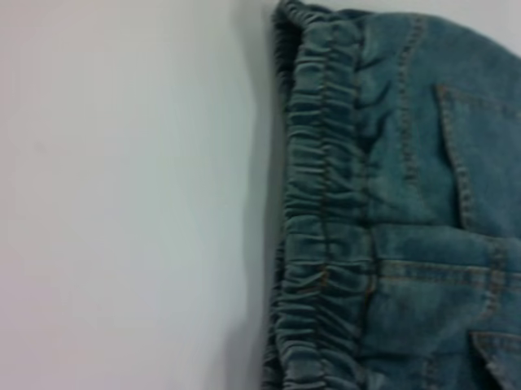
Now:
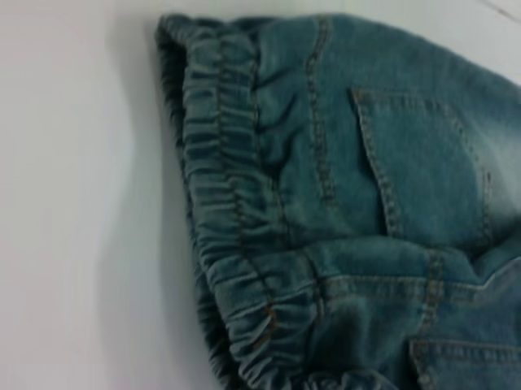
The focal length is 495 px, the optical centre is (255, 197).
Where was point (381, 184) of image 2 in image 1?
[459, 172]
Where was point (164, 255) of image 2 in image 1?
[268, 203]
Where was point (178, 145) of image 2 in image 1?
[285, 111]
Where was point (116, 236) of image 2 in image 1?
[232, 179]
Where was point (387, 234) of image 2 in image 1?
[459, 220]
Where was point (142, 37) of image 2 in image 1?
[261, 17]
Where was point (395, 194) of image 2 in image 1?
[471, 183]
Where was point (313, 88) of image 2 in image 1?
[403, 78]
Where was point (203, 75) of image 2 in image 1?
[314, 53]
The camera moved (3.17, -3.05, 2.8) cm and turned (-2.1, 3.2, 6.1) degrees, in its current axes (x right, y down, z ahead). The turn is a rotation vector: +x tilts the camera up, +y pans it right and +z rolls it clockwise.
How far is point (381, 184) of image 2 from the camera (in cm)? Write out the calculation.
In image 1: (459, 172)
Lens distortion: small
With the camera's turn undone = (459, 172) rotated by (2.1, -3.2, -6.1) degrees = (423, 135)
Shift in y = 135 - 184 = -49 px
Pixels from centre = 135 - 197 = -62 px
Depth = (focal length × move down - pixels from centre × move ahead) / shift = (495 × (-3.05) - (-62) × 2.8) / (-49) = (-1509.75 - (-173.6)) / (-49) = -1336.15 / (-49) = 27.3 cm
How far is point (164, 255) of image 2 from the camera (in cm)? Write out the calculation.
In image 1: (268, 203)
Lens distortion: small
With the camera's turn undone = (268, 203) rotated by (2.1, -3.2, -6.1) degrees = (240, 185)
Shift in x = 240 - 164 = 76 px
Pixels from centre = 240 - 255 = -15 px
Depth = (focal length × move right - pixels from centre × move ahead) / shift = (495 × 3.17 - (-15) × 2.8) / 76 = (1569.15 - (-42)) / 76 = 1611.15 / 76 = 21.2 cm
